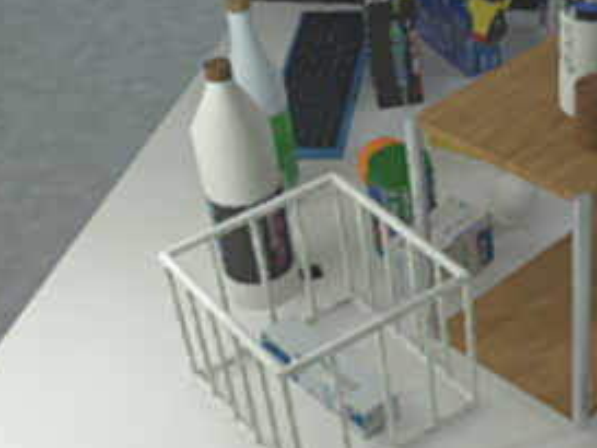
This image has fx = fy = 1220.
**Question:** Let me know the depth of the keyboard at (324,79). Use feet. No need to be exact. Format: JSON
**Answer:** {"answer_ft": 6}

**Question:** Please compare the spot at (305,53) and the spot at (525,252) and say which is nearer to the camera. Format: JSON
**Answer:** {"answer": "spot at (525,252)"}

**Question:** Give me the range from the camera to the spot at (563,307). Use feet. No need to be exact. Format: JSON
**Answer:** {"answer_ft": 5}

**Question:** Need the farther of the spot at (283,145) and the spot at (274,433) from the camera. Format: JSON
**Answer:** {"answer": "spot at (283,145)"}

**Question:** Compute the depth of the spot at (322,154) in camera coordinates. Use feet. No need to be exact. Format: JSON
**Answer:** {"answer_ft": 6}

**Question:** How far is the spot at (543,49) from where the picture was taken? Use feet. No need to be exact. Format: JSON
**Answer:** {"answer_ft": 4}

